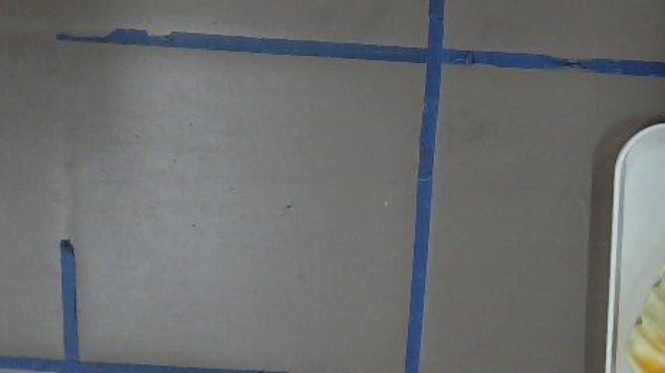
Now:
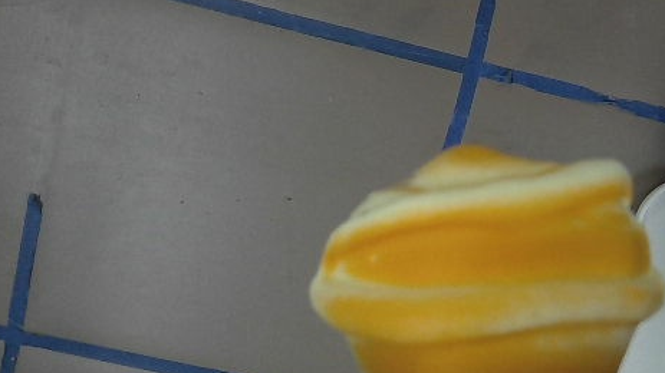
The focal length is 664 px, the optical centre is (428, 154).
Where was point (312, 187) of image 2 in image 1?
[307, 192]
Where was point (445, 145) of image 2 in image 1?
[422, 132]
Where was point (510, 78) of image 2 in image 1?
[471, 59]
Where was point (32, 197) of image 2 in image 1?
[63, 243]
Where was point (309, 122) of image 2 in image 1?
[293, 134]
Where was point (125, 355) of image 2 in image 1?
[171, 369]
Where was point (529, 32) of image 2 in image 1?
[481, 12]
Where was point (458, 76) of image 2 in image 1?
[422, 67]
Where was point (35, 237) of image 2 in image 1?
[73, 278]
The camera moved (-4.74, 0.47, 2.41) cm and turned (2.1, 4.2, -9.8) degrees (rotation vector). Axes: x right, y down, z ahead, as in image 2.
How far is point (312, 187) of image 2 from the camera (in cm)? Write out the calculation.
Same point in image 1: (307, 192)
Lens distortion: small
With the camera's turn undone = (307, 192) rotated by (-2.1, -4.2, 9.8) degrees = (249, 191)
Disparity in x = 249 - 312 = -63 px
Pixels from centre = 249 - 428 = -179 px
Depth = (focal length · move right - pixels from centre · move ahead) / disparity = (664 · (-4.74) - (-179) · 2.41) / (-63) = (-3147.36 - (-431.39)) / (-63) = -2715.97 / (-63) = 43.1 cm
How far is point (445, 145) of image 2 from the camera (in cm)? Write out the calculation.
Same point in image 1: (422, 132)
Lens distortion: small
With the camera's turn undone = (422, 132) rotated by (-2.1, -4.2, 9.8) degrees = (375, 151)
Disparity in x = 375 - 445 = -70 px
Pixels from centre = 375 - 428 = -53 px
Depth = (focal length · move right - pixels from centre · move ahead) / disparity = (664 · (-4.74) - (-53) · 2.41) / (-70) = (-3147.36 - (-127.73)) / (-70) = -3019.63 / (-70) = 43.1 cm
